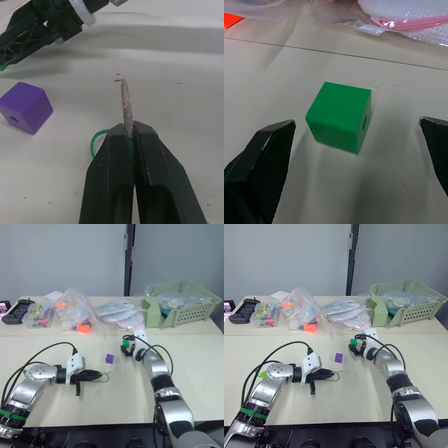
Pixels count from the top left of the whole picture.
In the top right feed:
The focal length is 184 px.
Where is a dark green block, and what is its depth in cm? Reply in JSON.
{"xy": [339, 117], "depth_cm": 9.4}
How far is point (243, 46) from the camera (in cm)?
20.4
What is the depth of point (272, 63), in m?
0.179
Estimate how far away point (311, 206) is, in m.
0.094
